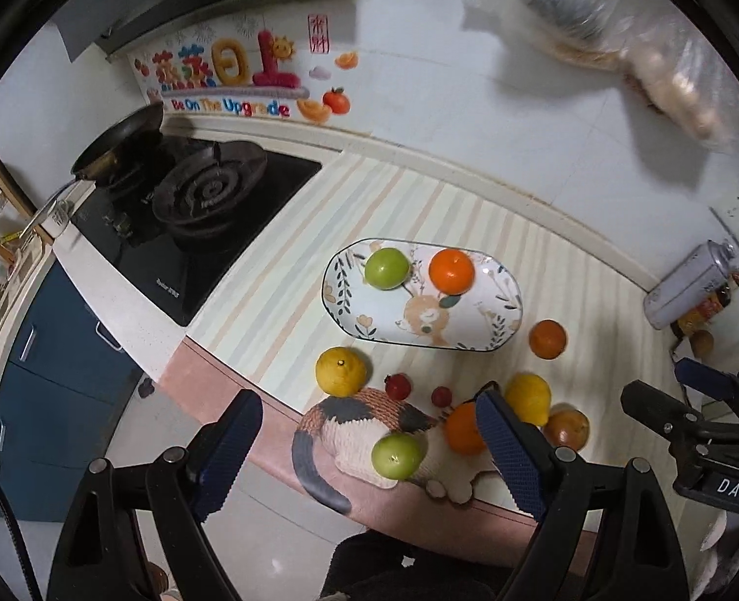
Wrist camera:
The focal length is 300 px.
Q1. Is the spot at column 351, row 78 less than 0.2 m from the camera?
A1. Nope

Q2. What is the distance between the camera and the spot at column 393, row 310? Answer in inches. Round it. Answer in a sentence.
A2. From where the picture was taken, the spot at column 393, row 310 is about 16 in away.

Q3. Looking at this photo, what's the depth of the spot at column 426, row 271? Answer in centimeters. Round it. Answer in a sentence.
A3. The spot at column 426, row 271 has a depth from the camera of 44 cm.

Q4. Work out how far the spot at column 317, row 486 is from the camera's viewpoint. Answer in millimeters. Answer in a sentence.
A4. Measured from the camera, the spot at column 317, row 486 is 307 mm away.

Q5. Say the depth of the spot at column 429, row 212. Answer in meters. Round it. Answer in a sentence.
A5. Along the camera's viewing axis, the spot at column 429, row 212 is 0.50 m out.

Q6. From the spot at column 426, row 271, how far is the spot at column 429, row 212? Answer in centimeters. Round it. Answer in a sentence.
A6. In the real scene, the spot at column 426, row 271 and the spot at column 429, row 212 are separated by 13 cm, point to point.

